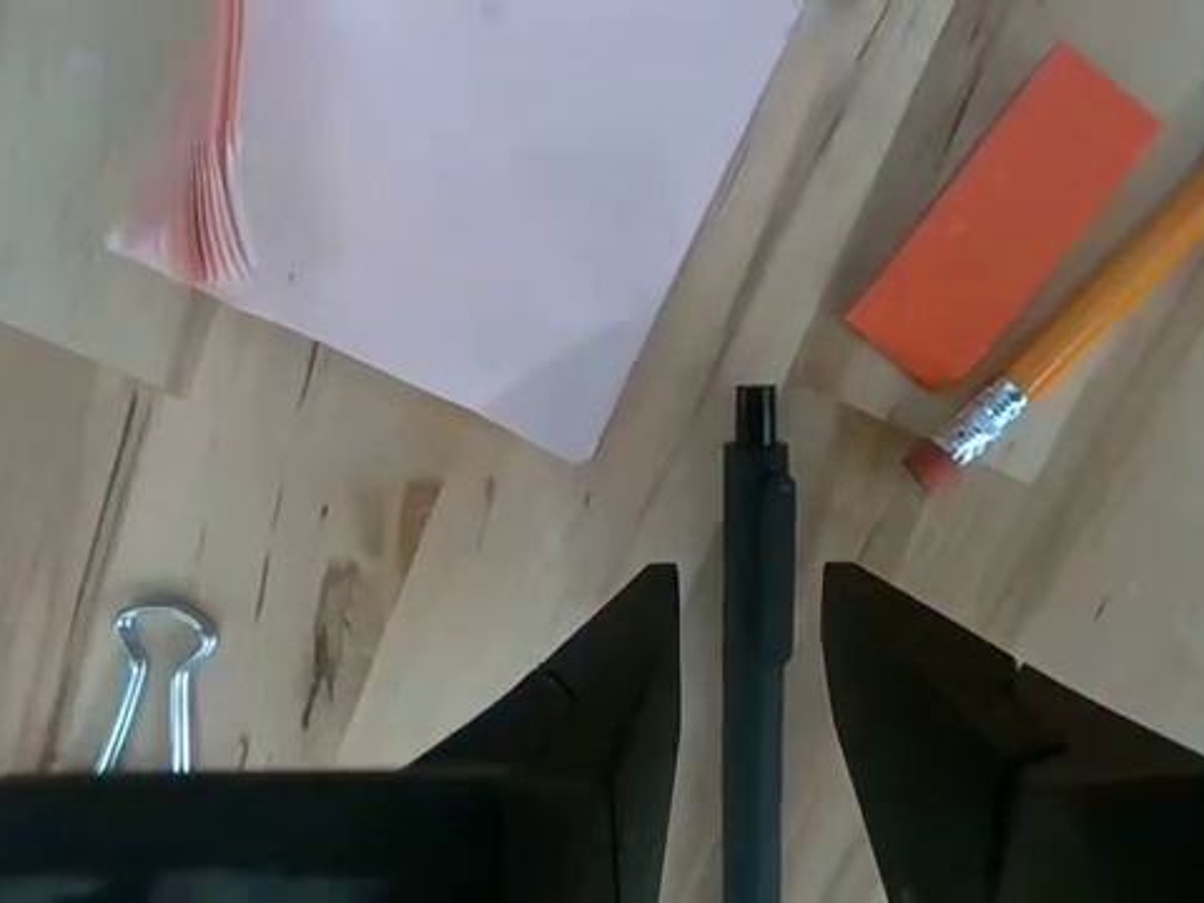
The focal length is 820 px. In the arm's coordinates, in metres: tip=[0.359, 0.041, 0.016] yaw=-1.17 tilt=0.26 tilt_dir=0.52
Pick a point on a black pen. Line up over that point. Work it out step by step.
Black pen: pixel (751, 538)
Going straight down, the gripper lands at: (755, 555)
Error right in the picture ≈ -0.001 m
Error up in the picture ≈ 0.003 m
Picture right, in the arm's axes = (cos(yaw), sin(yaw)) = (cos(-1.17), sin(-1.17)) = (0.390, -0.921)
Picture up, in the arm's axes = (-sin(yaw), cos(yaw)) = (0.921, 0.390)
Move = error right * picture right + error up * picture up = -0.001 * (0.390, -0.921) + 0.003 * (0.921, 0.390) = (0.002, 0.002) m
Goal = tip + move = (0.359, 0.041) + (0.002, 0.002) = (0.361, 0.043) m
Distance to move = sqrt(0.002^2 + 0.002^2) = 0.003 m
Lined up before the move (within 0.02 m)? 0.003 < 0.02, so yes
